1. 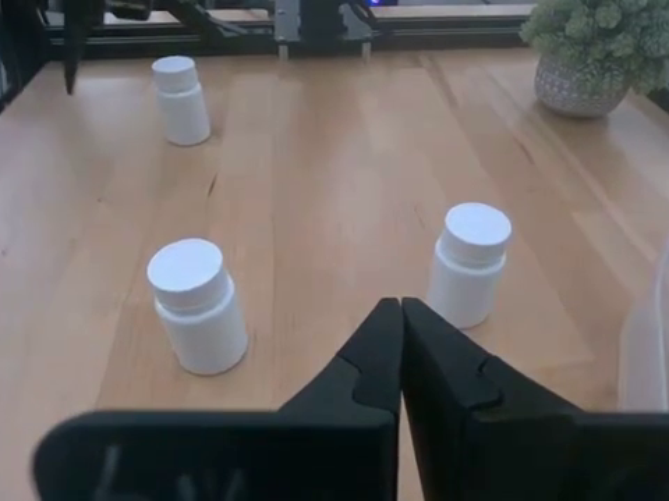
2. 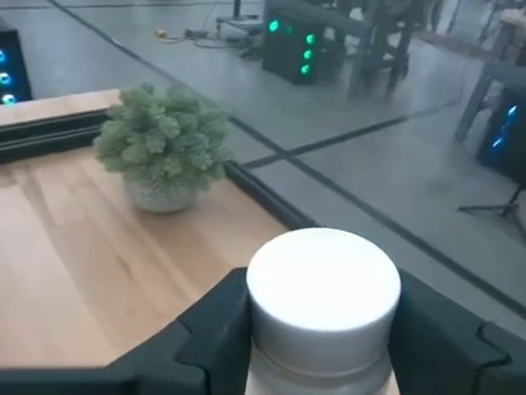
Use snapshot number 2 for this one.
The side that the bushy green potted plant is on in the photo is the left.
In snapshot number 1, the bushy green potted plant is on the right.
